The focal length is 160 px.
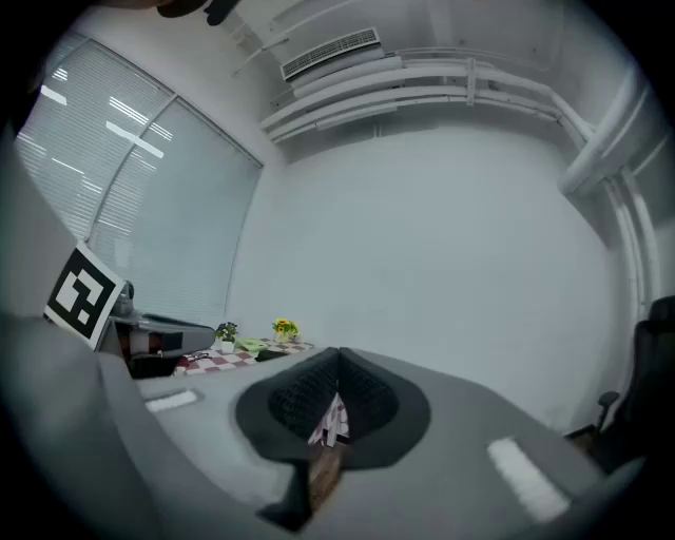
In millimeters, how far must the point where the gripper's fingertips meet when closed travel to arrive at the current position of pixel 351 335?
959

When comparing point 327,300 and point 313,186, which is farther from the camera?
point 313,186

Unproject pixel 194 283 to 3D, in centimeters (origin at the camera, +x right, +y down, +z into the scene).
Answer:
(-105.0, 9.9, 91.6)

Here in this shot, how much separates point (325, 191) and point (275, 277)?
0.892m

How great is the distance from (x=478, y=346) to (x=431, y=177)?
1150 millimetres

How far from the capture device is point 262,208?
1444mm

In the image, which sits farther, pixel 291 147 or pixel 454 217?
pixel 291 147

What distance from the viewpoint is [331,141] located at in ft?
4.900

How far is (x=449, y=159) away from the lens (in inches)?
36.83

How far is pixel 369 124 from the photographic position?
134.2 centimetres

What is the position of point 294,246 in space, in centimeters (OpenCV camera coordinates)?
(-38.6, -20.1, 133.6)

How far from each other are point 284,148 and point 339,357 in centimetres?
226.0

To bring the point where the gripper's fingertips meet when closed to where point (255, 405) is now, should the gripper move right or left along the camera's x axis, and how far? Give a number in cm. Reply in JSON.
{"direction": "left", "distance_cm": 2.4}

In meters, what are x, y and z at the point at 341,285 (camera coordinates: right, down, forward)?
(0.012, 0.108, 1.088)

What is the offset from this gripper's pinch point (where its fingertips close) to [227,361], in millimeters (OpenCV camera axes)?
(-497, 359, 462)

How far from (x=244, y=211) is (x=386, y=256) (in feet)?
4.243

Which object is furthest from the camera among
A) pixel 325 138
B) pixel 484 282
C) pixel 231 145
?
pixel 325 138

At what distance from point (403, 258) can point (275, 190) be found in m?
1.508

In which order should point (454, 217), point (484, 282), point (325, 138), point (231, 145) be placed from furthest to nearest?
1. point (325, 138)
2. point (231, 145)
3. point (454, 217)
4. point (484, 282)

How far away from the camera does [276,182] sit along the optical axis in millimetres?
1590

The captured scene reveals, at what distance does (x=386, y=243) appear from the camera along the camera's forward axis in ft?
3.347

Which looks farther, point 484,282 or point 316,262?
point 316,262

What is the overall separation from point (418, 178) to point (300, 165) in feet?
4.260

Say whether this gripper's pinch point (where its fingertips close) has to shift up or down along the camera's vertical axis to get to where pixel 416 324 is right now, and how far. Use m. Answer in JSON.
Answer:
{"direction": "down", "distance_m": 0.265}

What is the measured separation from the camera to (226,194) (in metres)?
1.105

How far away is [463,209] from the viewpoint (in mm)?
848

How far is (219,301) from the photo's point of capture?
110.3 cm
